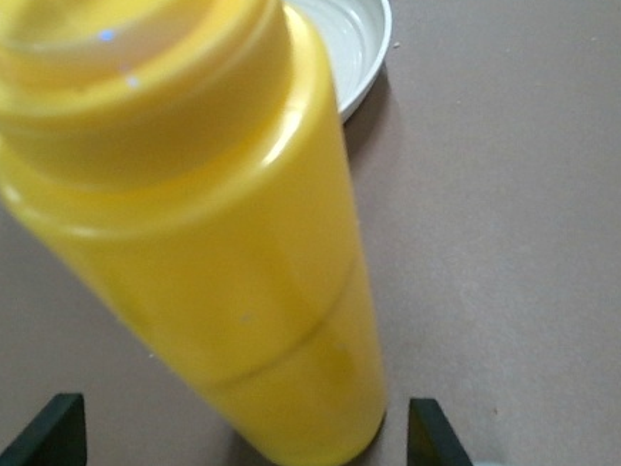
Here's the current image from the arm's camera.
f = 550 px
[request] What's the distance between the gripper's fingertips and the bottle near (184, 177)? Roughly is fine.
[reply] Estimated at 12 centimetres.
